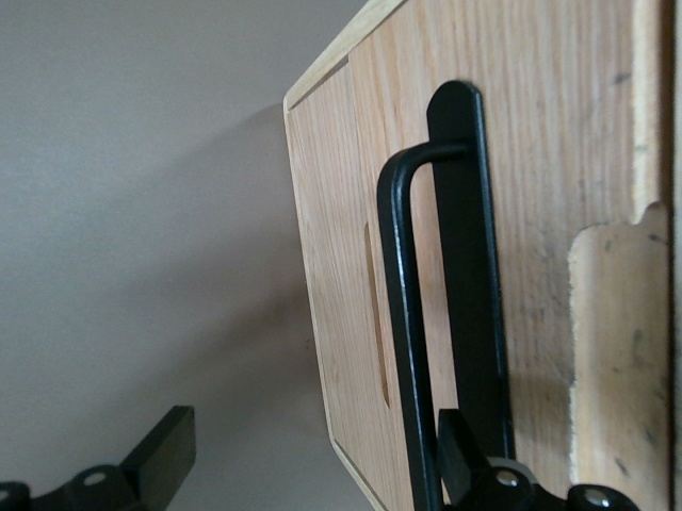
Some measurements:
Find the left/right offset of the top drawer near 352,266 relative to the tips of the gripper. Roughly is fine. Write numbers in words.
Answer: nineteen millimetres to the right
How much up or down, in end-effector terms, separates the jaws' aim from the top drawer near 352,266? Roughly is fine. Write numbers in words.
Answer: twenty-seven millimetres up
